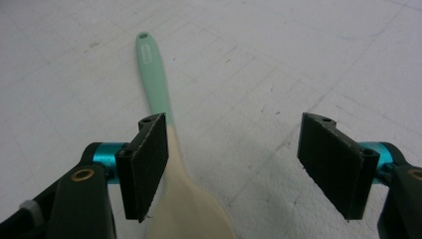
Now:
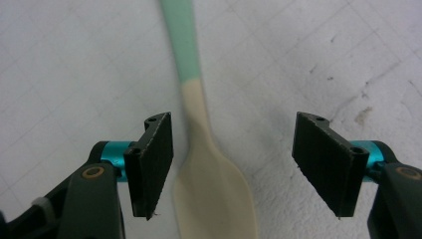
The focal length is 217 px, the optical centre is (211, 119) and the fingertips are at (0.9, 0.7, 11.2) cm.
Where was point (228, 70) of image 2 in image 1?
[195, 119]
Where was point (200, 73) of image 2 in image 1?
[173, 123]
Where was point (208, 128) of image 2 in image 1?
[181, 165]
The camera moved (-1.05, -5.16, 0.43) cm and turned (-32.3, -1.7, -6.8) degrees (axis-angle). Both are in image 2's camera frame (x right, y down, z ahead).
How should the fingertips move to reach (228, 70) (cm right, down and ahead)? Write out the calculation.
Same point in image 1: (195, 119)
Lens distortion: small
With the camera's turn undone = (195, 119) rotated by (32.3, 1.7, 6.8) degrees = (208, -20)
Shift in y = -20 - 70 = -90 px
Pixels from centre = -20 - 119 = -139 px
Depth = (focal length * move down - pixels from centre * move ahead) / shift = (217 * (-5.16) - (-139) * 0.43) / (-90) = (-1119.72 - (-59.77)) / (-90) = -1059.95 / (-90) = 11.8 cm
Right of the camera = (x - centre x) * depth / focal length = (228 - 211) * 11.8 / 217 = 0.9 cm
Down from the camera = (y - centre y) * depth / focal length = (70 - 119) * 11.8 / 217 = -2.7 cm
From the fingertips = (right, down, depth) - fingertips = (0.9, -2.7, 11.8) - (0.9, 0.7, 11.2) = (0.0, -3.4, 0.6) cm
Between the fingers? no
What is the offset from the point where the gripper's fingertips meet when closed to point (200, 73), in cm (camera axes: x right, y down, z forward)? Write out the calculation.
Same point in image 1: (173, 123)
Lens distortion: small
With the camera's turn undone = (173, 123) rotated by (32.3, 1.7, 6.8) degrees = (182, -17)
Shift in y = -17 - 73 = -90 px
Pixels from centre = -17 - 119 = -136 px
Depth = (focal length * move down - pixels from centre * move ahead) / shift = (217 * (-5.16) - (-136) * 0.43) / (-90) = (-1119.72 - (-58.48)) / (-90) = -1061.24 / (-90) = 11.8 cm
Right of the camera = (x - centre x) * depth / focal length = (200 - 211) * 11.8 / 217 = -0.6 cm
Down from the camera = (y - centre y) * depth / focal length = (73 - 119) * 11.8 / 217 = -2.5 cm
From the fingertips = (right, down, depth) - fingertips = (-0.6, -2.5, 11.8) - (0.9, 0.7, 11.2) = (-1.5, -3.2, 0.6) cm
Between the fingers? no
